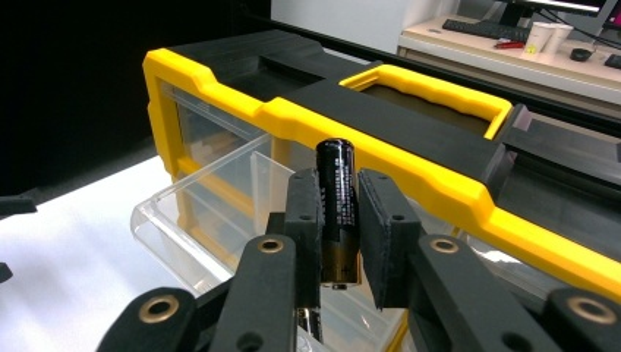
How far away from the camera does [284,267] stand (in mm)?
62

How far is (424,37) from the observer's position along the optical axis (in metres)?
1.253

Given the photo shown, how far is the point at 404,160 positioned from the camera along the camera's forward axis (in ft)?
0.500

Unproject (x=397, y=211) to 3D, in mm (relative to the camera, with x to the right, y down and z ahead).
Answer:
(21, 9, 76)

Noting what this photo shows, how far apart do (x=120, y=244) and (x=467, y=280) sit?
20.97 inches

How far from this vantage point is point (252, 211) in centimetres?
22.0

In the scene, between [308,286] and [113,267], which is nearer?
[308,286]

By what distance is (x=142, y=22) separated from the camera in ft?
3.376

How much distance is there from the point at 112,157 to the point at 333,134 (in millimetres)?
1196

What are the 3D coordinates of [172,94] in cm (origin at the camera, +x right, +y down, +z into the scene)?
(-10.8, -6.3, 24.8)

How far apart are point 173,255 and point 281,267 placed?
8.9 cm

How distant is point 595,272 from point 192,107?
0.243 metres

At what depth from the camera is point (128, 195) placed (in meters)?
0.564

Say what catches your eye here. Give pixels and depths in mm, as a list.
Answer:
- black battery (336, 191): 88 mm

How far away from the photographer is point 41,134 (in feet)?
3.029

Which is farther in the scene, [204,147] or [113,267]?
[113,267]

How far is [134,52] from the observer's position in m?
1.045

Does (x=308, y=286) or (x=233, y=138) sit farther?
(x=233, y=138)
